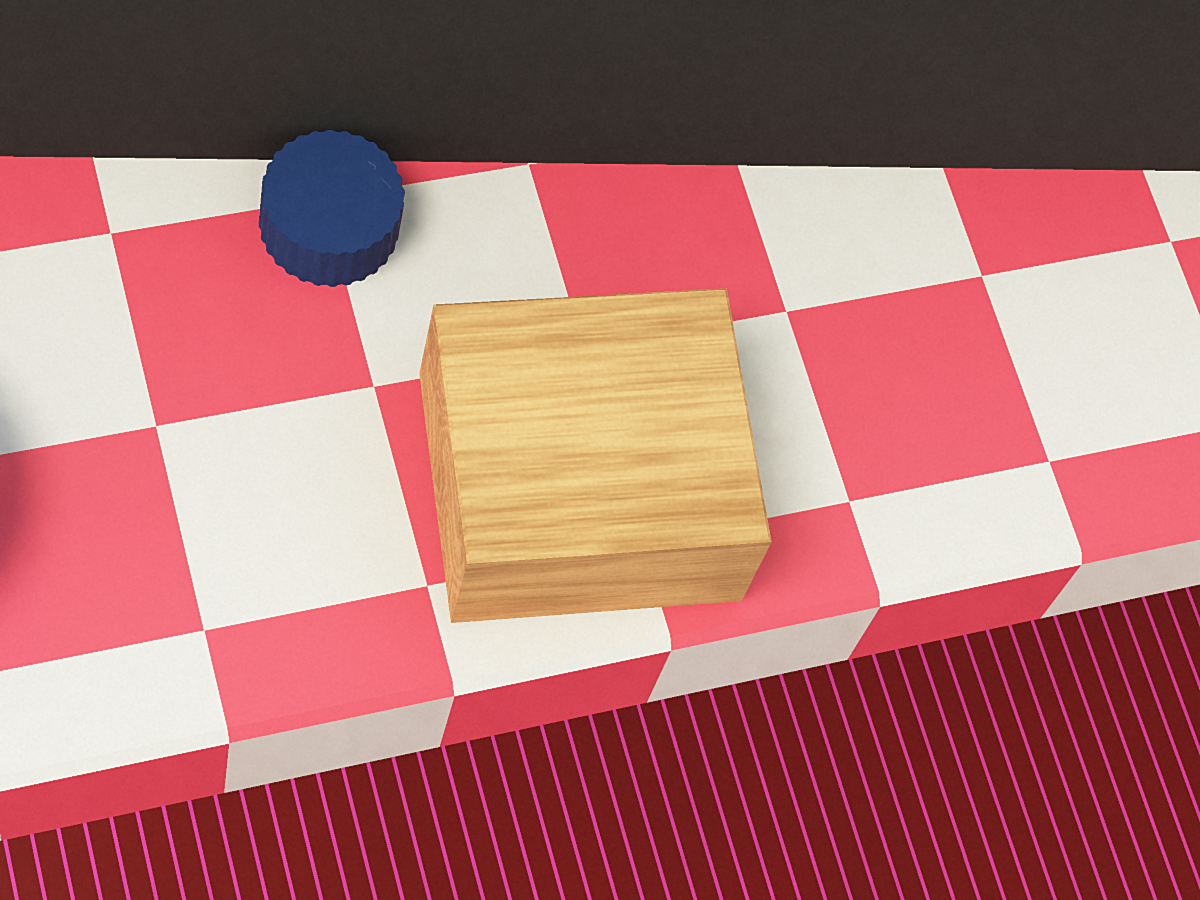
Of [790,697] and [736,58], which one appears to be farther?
[790,697]

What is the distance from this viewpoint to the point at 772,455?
20.50 inches

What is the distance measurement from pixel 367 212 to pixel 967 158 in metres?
0.12

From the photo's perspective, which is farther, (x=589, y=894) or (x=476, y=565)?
(x=589, y=894)

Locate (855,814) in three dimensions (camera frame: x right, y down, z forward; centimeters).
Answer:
(12.1, 17.3, 138.5)

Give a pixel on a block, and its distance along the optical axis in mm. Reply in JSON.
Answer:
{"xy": [591, 454], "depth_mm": 485}

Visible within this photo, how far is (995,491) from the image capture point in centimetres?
52.4

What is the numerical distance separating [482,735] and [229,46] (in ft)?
0.42

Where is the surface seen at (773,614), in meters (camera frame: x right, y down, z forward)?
(0.030, 0.029, 0.508)

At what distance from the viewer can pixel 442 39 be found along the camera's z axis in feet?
1.64

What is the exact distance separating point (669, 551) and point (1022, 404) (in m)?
0.09

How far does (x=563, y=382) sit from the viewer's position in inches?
19.29

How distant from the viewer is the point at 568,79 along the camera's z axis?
1.685 ft

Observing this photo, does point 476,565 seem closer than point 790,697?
Yes

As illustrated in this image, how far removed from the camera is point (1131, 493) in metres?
0.53

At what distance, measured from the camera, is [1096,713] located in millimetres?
1425

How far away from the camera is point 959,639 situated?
143.1 centimetres

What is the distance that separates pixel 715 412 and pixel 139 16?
0.12m
